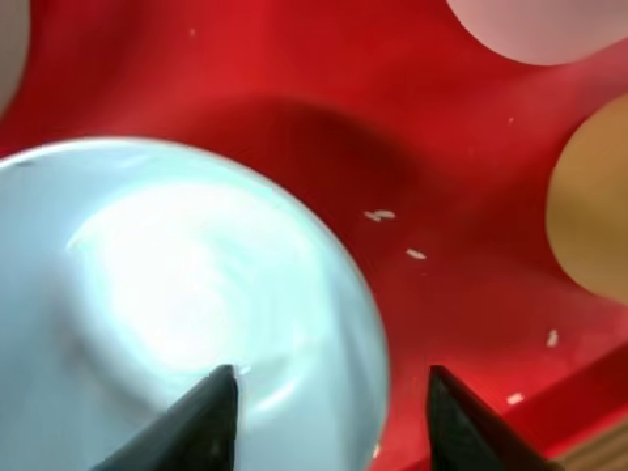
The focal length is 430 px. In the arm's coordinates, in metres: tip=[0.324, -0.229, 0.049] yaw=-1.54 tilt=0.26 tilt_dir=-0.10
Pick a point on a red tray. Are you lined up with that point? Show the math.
Red tray: at (344, 92)
Going straight down, the gripper lands at: (329, 340)
Error right in the image ≈ 0.005 m
Error up in the image ≈ 0.070 m
Image right, in the arm's axes = (cos(yaw), sin(yaw)) = (cos(-1.54), sin(-1.54)) = (0.031, -1.000)
Image up, in the arm's axes = (-sin(yaw), cos(yaw)) = (1.000, 0.031)
Move = error right × image right + error up × image up = 0.005 × (0.031, -1.000) + 0.070 × (1.000, 0.031) = (0.070, -0.003) m
New position = tip + move = (0.324, -0.229) + (0.070, -0.003) = (0.394, -0.232) m
Distance to move = √(0.070² + (-0.003)²) = 0.070 m
Lined up (within 0.02 m)? 0.070 ≥ 0.02, so no
